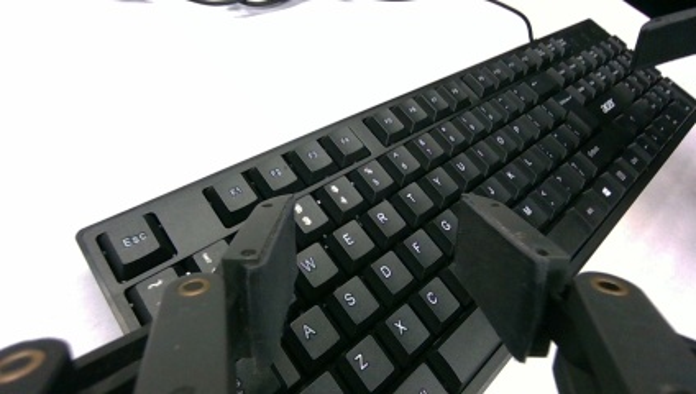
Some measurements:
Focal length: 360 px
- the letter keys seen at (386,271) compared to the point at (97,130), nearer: letter keys seen at (386,271)
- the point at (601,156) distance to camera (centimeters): 21.9
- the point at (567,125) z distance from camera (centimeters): 22.6
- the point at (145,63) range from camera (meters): 0.188
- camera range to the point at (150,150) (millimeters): 161
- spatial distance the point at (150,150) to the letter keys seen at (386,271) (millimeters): 119
